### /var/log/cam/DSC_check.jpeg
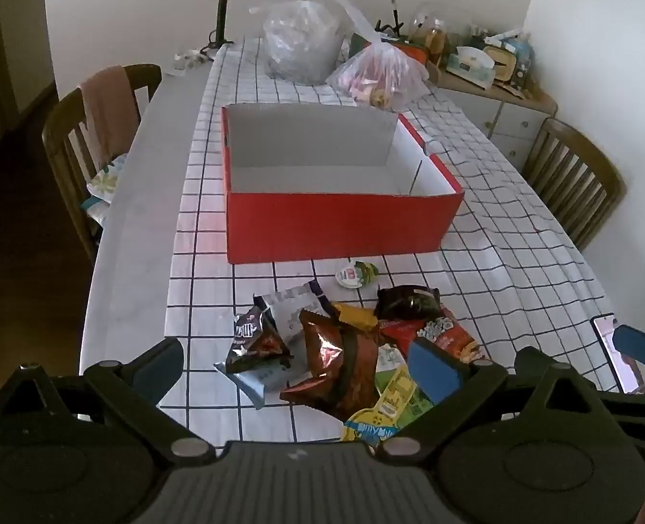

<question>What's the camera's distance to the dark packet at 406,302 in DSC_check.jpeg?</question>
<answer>37.5 cm</answer>
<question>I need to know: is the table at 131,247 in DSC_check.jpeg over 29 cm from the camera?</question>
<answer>Yes</answer>
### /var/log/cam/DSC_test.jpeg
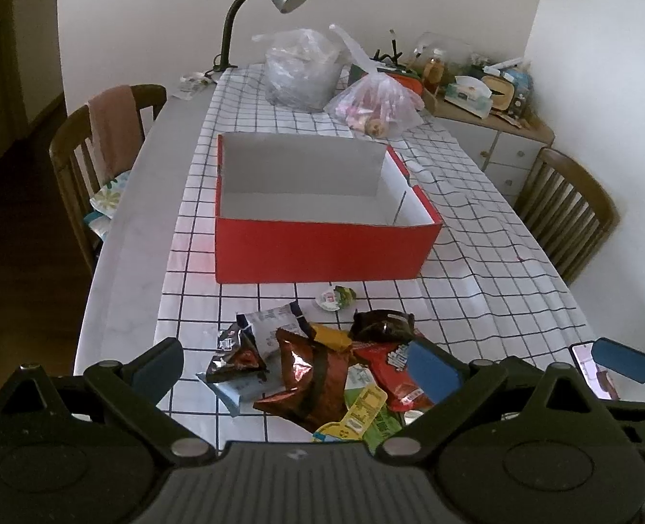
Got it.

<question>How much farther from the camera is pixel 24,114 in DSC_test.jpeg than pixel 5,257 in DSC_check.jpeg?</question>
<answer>58.9 cm</answer>
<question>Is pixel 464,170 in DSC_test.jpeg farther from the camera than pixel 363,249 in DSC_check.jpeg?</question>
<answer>Yes</answer>
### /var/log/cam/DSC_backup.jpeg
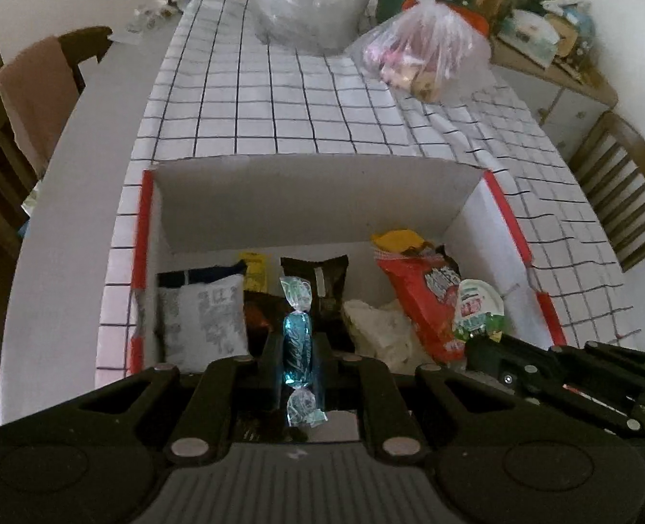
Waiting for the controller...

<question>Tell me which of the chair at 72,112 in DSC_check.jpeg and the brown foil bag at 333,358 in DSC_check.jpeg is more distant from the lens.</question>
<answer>The chair</answer>
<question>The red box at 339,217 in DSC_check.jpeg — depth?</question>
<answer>38.8 cm</answer>
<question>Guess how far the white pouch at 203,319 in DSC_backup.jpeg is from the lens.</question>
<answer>20.6 cm</answer>
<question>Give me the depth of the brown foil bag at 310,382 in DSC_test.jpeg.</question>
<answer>31.1 cm</answer>
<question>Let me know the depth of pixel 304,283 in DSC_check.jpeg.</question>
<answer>41.4 cm</answer>
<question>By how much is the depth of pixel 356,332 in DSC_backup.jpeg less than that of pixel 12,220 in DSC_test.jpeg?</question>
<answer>113.8 cm</answer>
